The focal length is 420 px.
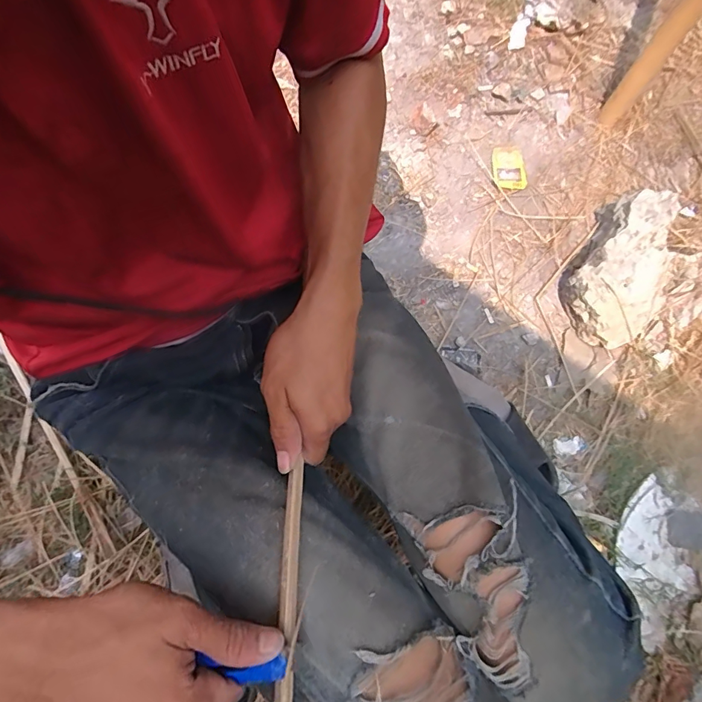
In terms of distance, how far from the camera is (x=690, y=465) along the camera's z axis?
733 millimetres

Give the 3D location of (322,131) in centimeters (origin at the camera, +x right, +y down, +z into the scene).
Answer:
(-2.4, -18.0, 34.6)

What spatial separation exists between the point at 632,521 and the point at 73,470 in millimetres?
924

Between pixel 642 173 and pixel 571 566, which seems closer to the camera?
pixel 571 566

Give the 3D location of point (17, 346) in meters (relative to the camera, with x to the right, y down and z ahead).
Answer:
(-0.312, -0.004, 0.394)

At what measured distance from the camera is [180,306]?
13.61 inches

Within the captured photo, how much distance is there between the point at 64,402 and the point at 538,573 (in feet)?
1.35

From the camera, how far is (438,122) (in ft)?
3.03

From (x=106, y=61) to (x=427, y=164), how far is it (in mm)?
810

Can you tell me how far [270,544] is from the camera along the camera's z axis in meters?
0.32

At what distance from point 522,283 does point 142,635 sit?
835 mm

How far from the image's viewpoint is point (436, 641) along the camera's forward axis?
0.30 m

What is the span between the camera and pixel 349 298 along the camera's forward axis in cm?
33.6

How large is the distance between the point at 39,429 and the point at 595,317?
3.243 feet

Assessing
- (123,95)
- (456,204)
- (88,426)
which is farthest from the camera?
(456,204)

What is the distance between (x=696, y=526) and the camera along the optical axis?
70.6cm

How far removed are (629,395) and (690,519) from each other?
222 millimetres

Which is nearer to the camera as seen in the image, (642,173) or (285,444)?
(285,444)

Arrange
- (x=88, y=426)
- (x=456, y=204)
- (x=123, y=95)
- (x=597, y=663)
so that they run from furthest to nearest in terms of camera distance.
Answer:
(x=456, y=204)
(x=88, y=426)
(x=597, y=663)
(x=123, y=95)

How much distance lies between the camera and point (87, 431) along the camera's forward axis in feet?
1.20

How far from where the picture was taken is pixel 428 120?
2.948ft

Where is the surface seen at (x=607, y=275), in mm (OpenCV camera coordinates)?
(469, -137, 770)

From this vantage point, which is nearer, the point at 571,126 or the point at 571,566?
the point at 571,566
